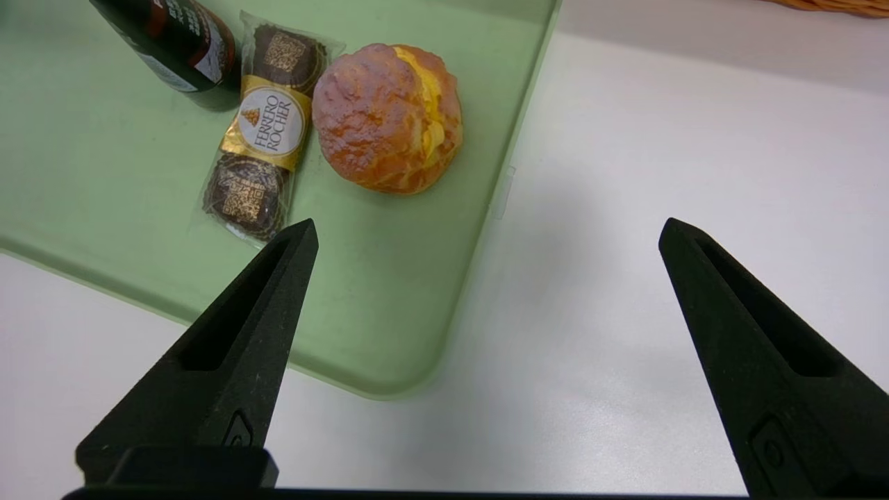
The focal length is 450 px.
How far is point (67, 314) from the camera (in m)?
0.277
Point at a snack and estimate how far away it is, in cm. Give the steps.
Location: (387, 119)
Endpoints: (313, 119), (461, 119)
Span in the image = 461 - 313 = 148 px
True span ≈ 7.2 cm
Distance from the camera = focal length * true span / span in the image = 450 * 7.2 / 148 = 21.9 cm
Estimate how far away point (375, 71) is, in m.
0.204
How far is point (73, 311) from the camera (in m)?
0.277
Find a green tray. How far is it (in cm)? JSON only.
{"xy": [109, 141], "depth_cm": 29.0}
